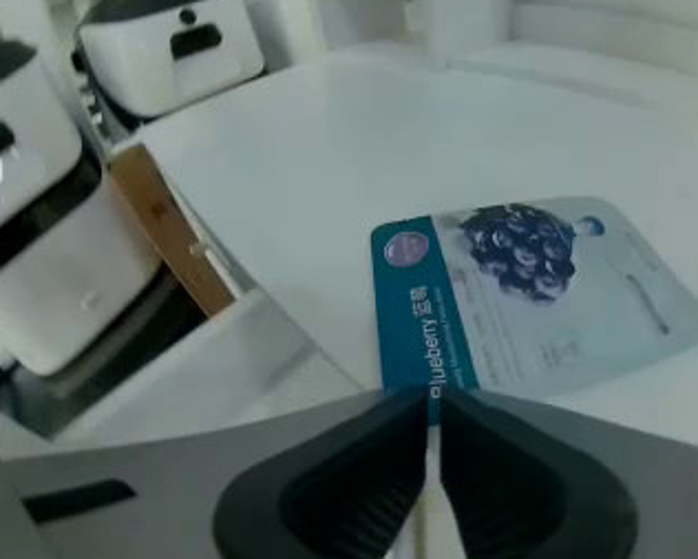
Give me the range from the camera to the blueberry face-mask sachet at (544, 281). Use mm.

139 mm

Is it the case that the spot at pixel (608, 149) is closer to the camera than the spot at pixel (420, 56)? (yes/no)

Yes

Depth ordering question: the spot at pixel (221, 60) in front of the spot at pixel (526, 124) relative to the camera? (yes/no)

No

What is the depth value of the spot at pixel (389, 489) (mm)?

88 mm

